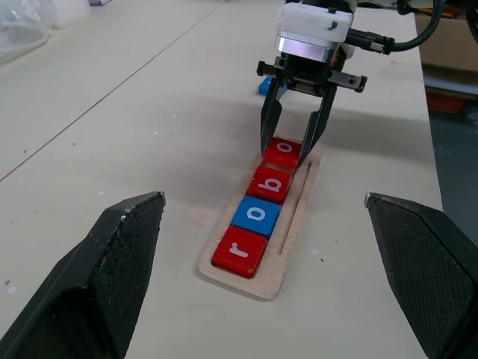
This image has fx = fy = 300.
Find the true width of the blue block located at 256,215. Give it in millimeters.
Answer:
31 millimeters
